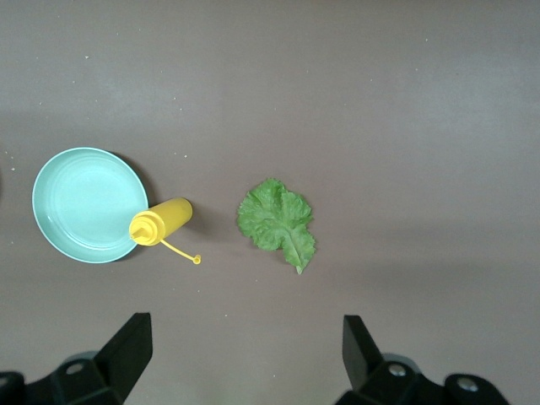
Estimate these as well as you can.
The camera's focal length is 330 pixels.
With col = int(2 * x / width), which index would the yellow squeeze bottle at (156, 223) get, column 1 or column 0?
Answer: Column 0
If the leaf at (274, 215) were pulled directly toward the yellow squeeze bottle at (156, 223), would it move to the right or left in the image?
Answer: Left
